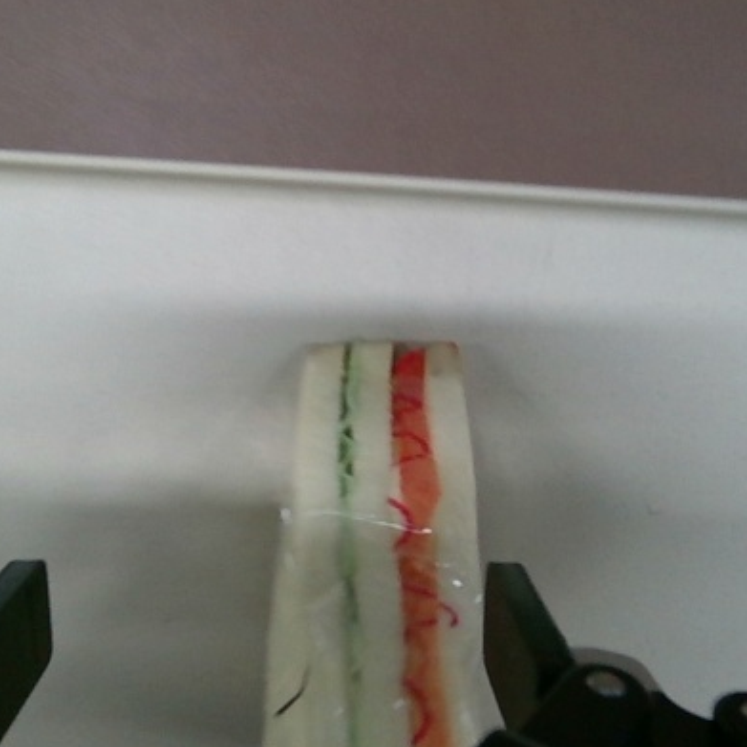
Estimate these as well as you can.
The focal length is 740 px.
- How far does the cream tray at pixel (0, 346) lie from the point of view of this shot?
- Maybe 23 cm.
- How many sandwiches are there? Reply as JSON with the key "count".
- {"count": 1}
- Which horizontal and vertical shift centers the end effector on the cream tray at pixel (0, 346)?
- Move the gripper 9 cm left and 4 cm up.
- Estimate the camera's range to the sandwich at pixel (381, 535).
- I'd say 18 cm.
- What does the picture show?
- A plastic-wrapped sandwich with green and orange-red fillings sits on a whitish surface between dark gripper fingers.
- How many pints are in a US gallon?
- Eight pints
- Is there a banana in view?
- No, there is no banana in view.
